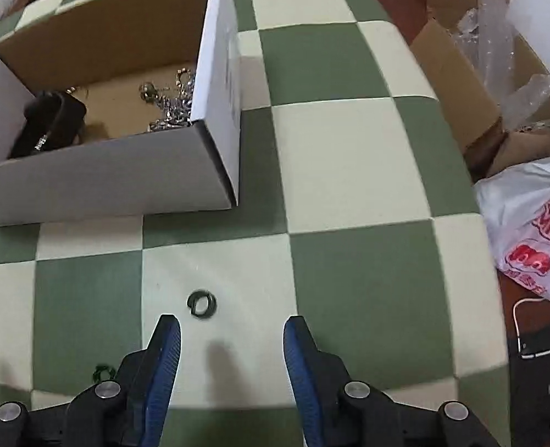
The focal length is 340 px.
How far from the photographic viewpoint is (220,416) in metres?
0.135

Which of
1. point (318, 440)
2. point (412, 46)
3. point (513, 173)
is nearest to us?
point (318, 440)

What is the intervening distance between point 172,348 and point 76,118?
0.495 feet

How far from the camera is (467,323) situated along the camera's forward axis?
143 mm

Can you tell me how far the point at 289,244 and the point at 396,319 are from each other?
0.063m

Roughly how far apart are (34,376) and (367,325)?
0.600 feet

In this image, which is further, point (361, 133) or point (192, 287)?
point (361, 133)

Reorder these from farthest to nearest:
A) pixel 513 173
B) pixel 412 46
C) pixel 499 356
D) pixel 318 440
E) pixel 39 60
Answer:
1. pixel 412 46
2. pixel 513 173
3. pixel 39 60
4. pixel 499 356
5. pixel 318 440

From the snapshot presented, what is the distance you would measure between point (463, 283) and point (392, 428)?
0.115 meters

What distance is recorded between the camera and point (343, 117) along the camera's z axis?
0.617ft

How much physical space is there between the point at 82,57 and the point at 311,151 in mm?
172

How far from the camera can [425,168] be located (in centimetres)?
17.4

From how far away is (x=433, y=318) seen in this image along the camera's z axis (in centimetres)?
14.6

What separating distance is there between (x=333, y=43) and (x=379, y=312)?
0.584 feet

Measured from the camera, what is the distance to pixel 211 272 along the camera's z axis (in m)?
0.160

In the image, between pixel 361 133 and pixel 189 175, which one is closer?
pixel 189 175

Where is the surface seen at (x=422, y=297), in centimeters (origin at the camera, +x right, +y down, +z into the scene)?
(7.2, 3.4, 15.0)

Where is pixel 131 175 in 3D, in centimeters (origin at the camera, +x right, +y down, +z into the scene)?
(-6.0, -2.1, 13.3)

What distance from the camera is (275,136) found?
0.610 ft

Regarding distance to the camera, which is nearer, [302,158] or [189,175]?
[189,175]

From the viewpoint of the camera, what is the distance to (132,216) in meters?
0.174

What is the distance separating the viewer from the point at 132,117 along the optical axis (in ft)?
0.652

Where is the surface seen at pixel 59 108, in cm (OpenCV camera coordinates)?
(-12.9, -7.3, 16.7)
